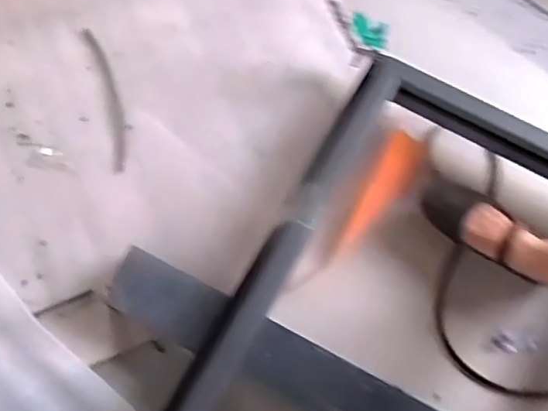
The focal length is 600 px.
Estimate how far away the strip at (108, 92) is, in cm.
114.3
